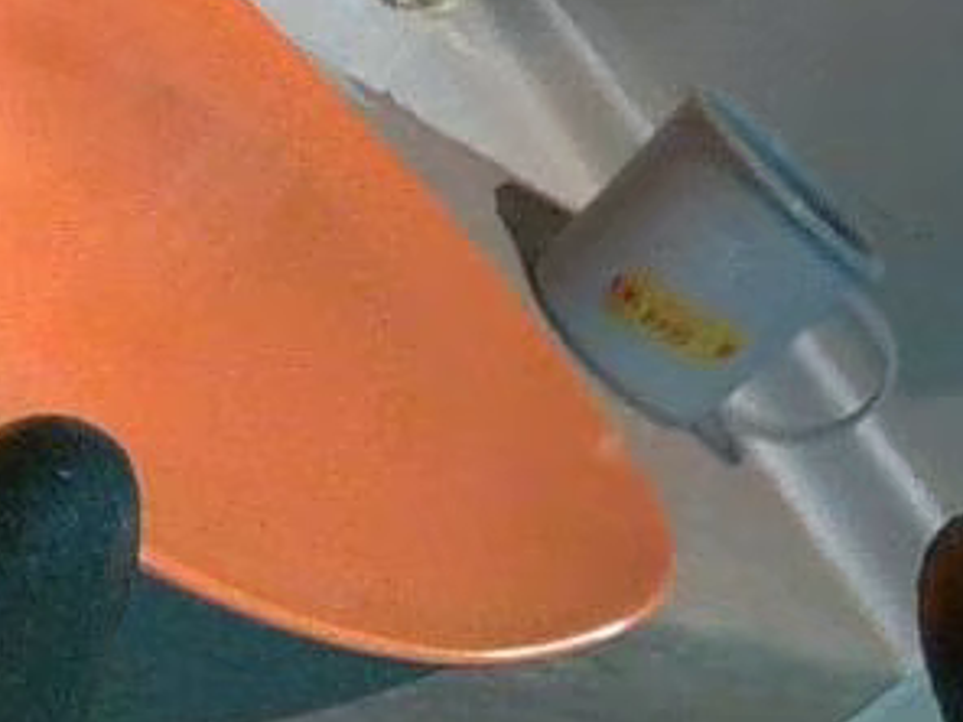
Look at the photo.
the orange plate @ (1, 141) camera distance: 10.0 inches
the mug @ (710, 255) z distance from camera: 15.2 inches
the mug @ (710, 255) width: 3.2 inches
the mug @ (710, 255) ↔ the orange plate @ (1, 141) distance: 8.3 inches
